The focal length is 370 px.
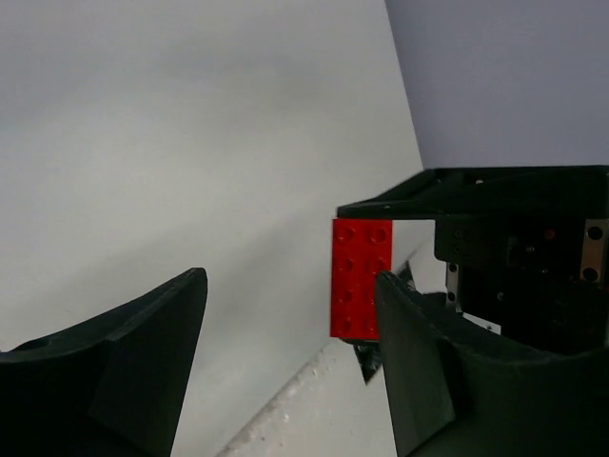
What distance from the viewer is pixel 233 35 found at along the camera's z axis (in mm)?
431

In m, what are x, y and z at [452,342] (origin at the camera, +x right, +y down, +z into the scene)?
(0.031, 0.022, 0.076)

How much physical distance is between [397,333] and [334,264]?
0.273ft

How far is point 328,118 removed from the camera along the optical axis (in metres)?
0.549

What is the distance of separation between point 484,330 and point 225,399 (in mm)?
410

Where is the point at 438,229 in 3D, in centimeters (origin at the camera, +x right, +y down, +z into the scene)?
(9.0, -0.3, 24.2)

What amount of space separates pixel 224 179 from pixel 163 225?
0.293 ft

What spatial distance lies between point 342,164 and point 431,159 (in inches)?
11.79

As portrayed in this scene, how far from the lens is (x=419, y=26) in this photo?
2.210 feet

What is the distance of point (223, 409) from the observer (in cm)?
43.1

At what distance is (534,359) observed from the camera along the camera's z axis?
0.061 metres

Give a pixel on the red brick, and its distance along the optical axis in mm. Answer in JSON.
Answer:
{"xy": [362, 278], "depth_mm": 190}

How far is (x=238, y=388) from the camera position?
0.445 m

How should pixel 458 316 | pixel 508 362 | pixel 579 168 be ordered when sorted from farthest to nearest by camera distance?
pixel 579 168 > pixel 458 316 > pixel 508 362

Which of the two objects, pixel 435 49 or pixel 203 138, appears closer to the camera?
pixel 203 138

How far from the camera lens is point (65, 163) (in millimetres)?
316

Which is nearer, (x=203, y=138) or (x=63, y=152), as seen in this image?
(x=63, y=152)

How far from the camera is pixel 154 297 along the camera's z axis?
109 mm
